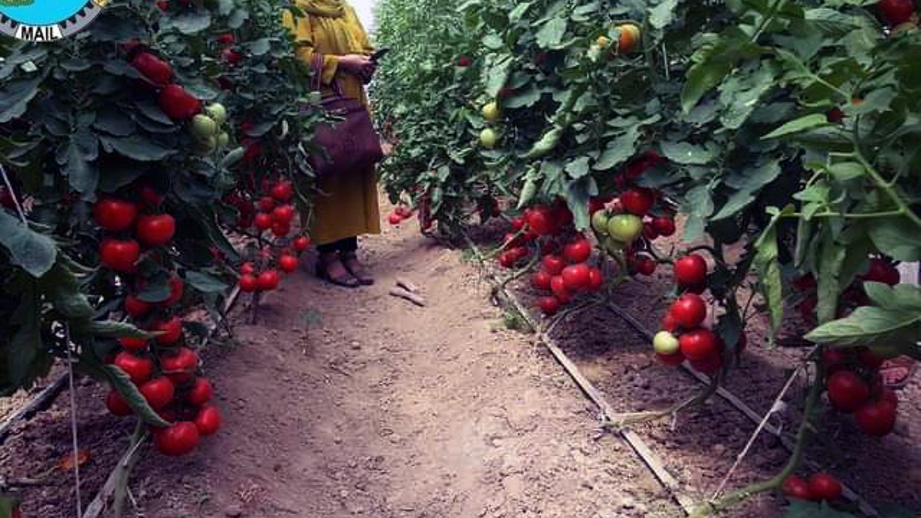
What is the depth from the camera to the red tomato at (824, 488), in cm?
143.8
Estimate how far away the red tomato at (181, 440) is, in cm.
167.3
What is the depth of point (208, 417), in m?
1.769
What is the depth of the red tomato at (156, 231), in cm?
158.7
